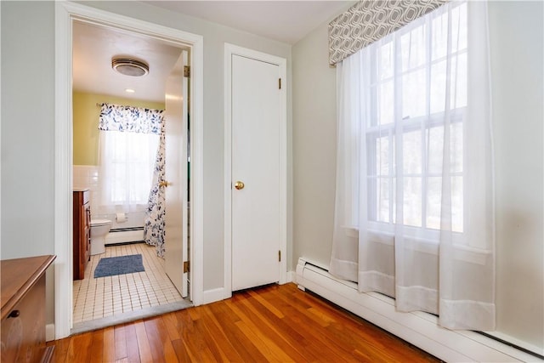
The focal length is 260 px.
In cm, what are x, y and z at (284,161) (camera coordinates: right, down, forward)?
(12, -19, 254)

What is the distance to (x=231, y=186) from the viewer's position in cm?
228

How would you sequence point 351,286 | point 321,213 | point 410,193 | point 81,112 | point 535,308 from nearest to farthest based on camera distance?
point 535,308 → point 410,193 → point 351,286 → point 321,213 → point 81,112

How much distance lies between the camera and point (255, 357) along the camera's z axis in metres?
1.47

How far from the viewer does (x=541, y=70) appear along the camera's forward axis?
110 centimetres

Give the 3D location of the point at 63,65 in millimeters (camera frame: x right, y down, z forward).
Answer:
(-1335, -740, 1675)

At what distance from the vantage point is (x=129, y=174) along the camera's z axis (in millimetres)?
4305

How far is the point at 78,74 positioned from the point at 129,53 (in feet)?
3.58

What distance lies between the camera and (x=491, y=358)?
119cm

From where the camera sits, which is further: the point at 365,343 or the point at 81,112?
the point at 81,112

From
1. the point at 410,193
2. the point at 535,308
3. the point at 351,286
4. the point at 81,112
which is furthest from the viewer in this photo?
the point at 81,112

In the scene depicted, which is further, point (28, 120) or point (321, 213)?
point (321, 213)

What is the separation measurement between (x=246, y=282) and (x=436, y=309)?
1480 millimetres

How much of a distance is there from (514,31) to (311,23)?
57.2 inches

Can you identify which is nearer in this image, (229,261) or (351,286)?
(351,286)

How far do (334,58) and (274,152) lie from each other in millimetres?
949

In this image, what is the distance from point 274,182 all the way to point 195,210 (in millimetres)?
777

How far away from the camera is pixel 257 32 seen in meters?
2.36

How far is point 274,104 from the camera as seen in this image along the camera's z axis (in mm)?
2494

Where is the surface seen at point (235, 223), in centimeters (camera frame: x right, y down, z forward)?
(-32, 37, 230)

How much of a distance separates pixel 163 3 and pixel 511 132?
2.31 meters

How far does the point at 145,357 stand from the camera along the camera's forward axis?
4.82ft

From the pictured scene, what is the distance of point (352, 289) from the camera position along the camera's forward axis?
189 cm
